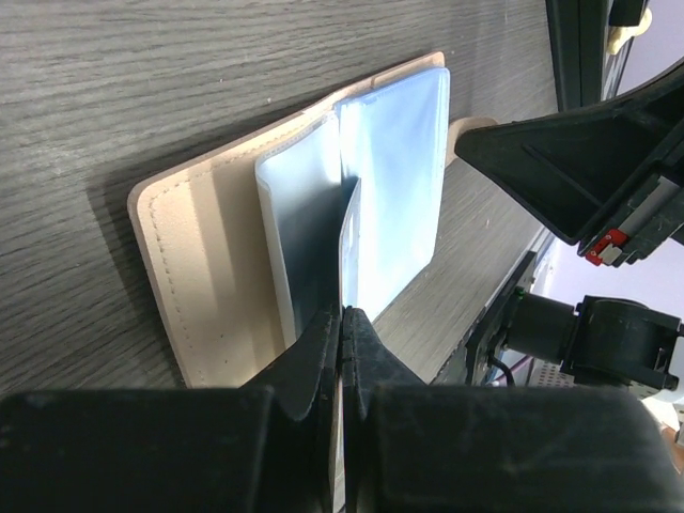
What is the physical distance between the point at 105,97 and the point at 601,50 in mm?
397

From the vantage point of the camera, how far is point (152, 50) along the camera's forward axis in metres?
0.097

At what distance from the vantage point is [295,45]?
0.131 meters

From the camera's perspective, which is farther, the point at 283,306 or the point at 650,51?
the point at 650,51

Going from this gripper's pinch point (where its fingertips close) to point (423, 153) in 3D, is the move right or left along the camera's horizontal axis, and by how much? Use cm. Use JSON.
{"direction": "right", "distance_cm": 3.7}

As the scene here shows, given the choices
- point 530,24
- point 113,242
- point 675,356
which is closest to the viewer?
point 113,242

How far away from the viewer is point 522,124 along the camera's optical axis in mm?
225

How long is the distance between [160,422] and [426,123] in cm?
17.9

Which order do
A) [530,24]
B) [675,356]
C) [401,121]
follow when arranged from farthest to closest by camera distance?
[675,356], [530,24], [401,121]

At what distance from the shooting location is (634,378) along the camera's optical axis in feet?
1.267

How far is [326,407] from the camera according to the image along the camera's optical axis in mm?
77

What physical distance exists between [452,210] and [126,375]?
216mm

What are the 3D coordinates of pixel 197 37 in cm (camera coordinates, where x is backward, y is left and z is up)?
(-10.5, 3.3, 5.0)

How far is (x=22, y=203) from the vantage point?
84mm

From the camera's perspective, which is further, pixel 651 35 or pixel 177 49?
pixel 651 35

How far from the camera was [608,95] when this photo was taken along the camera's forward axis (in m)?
0.491

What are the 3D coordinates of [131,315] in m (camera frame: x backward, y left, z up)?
(-0.110, 0.050, -0.014)

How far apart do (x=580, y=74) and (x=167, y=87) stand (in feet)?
1.373

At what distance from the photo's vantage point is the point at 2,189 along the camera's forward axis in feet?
0.265

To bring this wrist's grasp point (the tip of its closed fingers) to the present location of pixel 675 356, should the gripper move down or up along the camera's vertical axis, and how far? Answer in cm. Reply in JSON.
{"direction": "down", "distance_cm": 6.6}

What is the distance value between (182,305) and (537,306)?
416 millimetres

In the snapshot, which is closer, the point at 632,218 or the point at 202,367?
the point at 202,367

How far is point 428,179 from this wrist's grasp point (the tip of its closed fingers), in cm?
8.8

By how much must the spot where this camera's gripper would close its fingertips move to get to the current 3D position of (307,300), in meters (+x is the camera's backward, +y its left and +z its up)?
(-0.004, 0.010, 0.004)

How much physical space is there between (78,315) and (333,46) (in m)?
0.107

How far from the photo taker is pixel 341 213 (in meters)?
0.161

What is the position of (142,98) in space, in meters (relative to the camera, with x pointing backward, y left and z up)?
(-0.098, 0.042, 0.033)
